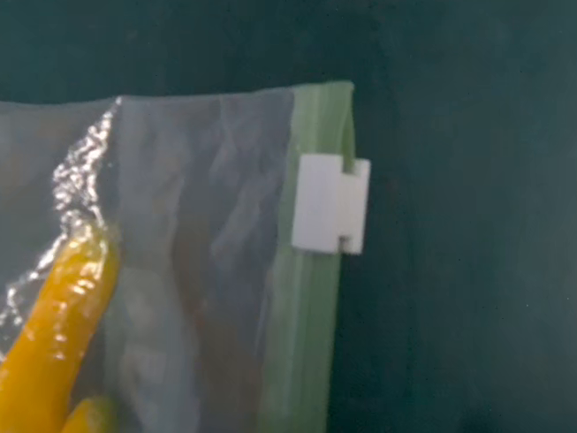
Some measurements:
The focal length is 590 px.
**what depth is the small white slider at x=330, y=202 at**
11.7 cm

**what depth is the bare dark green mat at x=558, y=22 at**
10.3 cm

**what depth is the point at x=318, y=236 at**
11.8 cm

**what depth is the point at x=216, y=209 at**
12.7 cm

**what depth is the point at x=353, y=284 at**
11.9 cm

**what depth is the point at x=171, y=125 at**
13.0 cm

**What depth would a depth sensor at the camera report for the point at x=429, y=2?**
11.0 cm

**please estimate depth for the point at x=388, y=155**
11.5 cm

